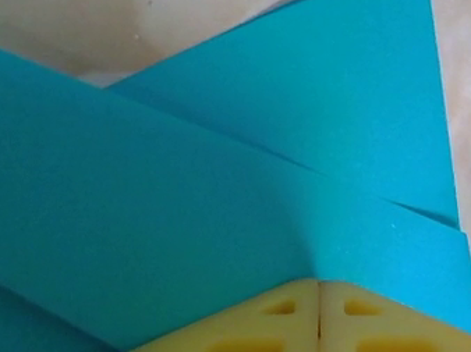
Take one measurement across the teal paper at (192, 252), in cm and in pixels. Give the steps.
Real span ≈ 2.6 cm
Edge pixels: (161, 333), (237, 142)
Span in pixels = sqrt((237 - 161)^2 + (333 - 142)^2) = 206 px
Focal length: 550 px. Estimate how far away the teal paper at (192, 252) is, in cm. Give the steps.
Depth = focal length * real span / span in pixels = 550 * 2.6 / 206 = 6.9 cm
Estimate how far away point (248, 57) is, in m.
0.075
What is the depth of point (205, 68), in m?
0.072
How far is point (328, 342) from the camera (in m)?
0.070
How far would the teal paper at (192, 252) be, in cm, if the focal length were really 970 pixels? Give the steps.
Depth = focal length * real span / span in pixels = 970 * 2.6 / 206 = 12.2 cm
